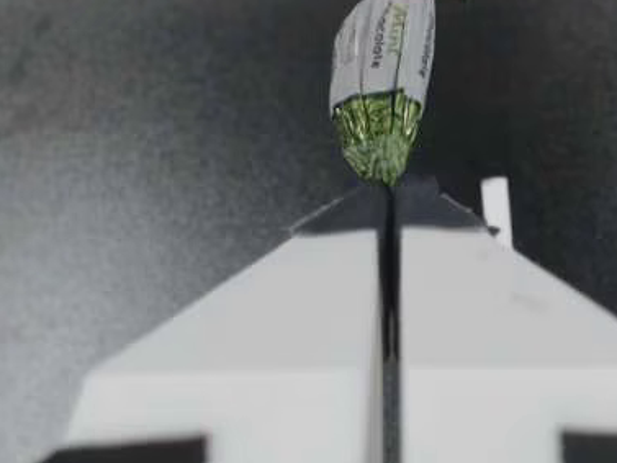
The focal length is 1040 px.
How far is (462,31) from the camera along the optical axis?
0.395 metres

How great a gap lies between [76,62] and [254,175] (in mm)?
90

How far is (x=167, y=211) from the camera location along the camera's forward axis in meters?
0.388

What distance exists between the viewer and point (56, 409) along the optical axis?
368 mm

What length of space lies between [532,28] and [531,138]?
4.6 cm

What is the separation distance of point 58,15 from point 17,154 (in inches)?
2.45

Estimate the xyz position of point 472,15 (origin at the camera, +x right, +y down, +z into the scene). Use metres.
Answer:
(0.063, -0.083, 0.397)

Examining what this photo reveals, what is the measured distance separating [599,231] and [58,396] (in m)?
0.197

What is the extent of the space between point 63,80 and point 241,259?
108 mm

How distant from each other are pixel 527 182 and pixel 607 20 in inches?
2.90

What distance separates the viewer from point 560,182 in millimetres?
366

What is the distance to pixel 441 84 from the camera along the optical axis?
38.8cm

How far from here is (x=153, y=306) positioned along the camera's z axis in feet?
1.229

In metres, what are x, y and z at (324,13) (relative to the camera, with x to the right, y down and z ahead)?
(0.006, -0.085, 0.409)

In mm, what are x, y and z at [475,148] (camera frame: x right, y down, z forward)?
(61, -30, 376)

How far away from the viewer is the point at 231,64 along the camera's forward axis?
0.406 meters

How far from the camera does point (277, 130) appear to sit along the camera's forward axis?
1.287 feet

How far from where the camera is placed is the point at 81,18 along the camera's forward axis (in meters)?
0.425
